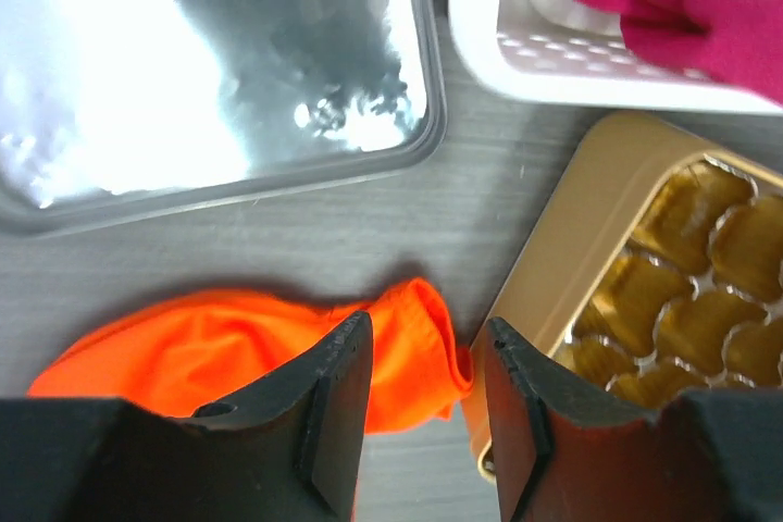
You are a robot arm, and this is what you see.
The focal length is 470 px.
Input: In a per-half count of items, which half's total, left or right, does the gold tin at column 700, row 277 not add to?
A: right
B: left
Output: B
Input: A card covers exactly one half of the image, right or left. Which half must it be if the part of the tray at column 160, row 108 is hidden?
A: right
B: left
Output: B
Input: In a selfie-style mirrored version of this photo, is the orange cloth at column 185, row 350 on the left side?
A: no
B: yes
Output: A
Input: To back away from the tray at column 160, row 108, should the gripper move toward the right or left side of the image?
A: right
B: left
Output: A
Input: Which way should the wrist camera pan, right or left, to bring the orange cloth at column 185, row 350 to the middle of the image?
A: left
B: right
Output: A
